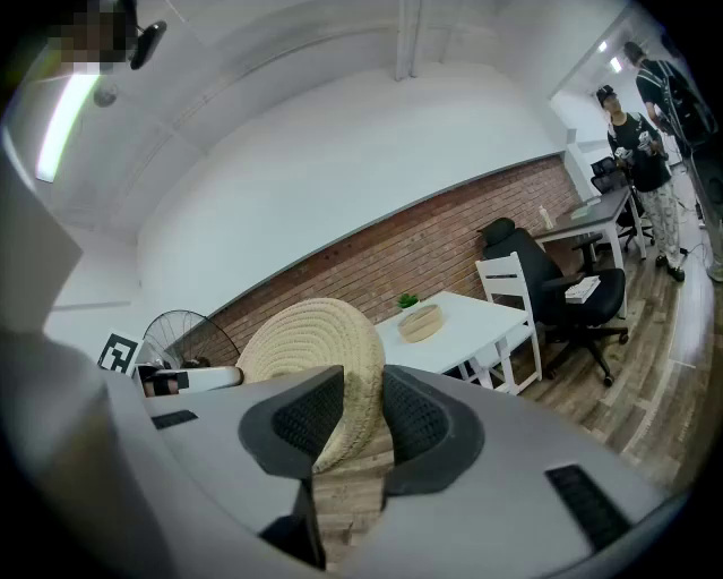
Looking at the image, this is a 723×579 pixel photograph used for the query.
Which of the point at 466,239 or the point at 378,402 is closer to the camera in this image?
the point at 378,402

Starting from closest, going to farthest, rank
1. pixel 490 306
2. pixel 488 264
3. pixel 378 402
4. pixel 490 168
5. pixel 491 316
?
pixel 378 402 → pixel 491 316 → pixel 490 306 → pixel 488 264 → pixel 490 168

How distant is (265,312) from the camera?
1365 mm

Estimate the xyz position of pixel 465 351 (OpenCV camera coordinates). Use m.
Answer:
(0.321, 0.195, 0.467)

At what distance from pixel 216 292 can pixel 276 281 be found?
57.3 cm

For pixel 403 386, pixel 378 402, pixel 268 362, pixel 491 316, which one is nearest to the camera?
pixel 403 386

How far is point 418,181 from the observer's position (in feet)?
3.648

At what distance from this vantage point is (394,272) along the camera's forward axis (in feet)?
4.200

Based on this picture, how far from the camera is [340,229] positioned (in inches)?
45.54

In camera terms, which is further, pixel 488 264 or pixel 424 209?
pixel 424 209

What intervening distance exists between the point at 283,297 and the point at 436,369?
49.21 inches

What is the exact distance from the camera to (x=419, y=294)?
1272 mm

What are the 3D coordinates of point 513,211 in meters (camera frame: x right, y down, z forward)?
(1.409, -0.716, 1.186)

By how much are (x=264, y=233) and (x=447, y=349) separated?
1374mm

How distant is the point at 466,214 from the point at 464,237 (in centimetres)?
20.4

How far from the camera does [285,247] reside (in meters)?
1.179

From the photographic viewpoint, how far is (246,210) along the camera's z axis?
115.8 cm

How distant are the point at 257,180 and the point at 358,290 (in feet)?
4.057

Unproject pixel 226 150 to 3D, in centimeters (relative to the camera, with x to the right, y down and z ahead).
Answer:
(-128.9, -131.2, 109.0)

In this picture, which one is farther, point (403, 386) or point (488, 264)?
point (488, 264)

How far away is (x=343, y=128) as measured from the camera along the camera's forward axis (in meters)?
1.108

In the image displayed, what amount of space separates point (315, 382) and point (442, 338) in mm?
658

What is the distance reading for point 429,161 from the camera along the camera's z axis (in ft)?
3.600
